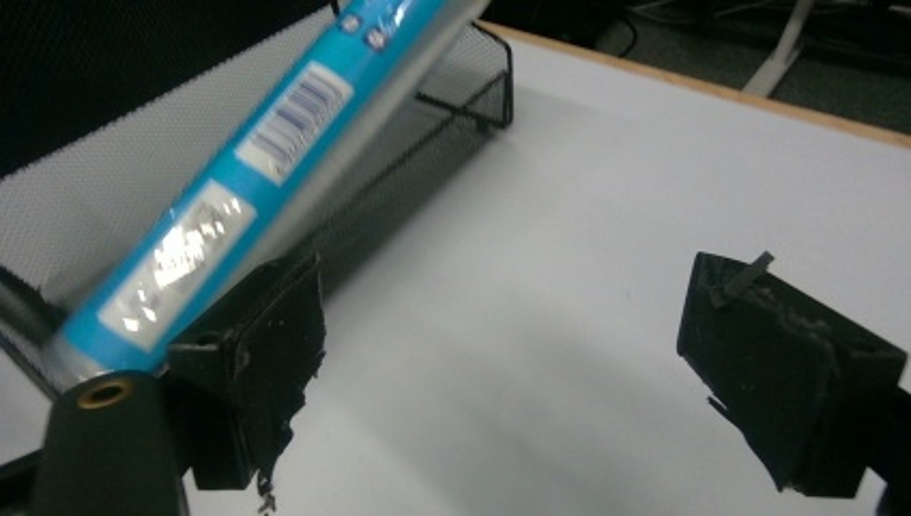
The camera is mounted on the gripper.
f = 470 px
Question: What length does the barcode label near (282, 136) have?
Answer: Roughly 6.0 cm at its longest.

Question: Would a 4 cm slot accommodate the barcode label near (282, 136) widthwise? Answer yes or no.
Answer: Yes.

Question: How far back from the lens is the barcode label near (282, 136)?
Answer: 22.1 cm.

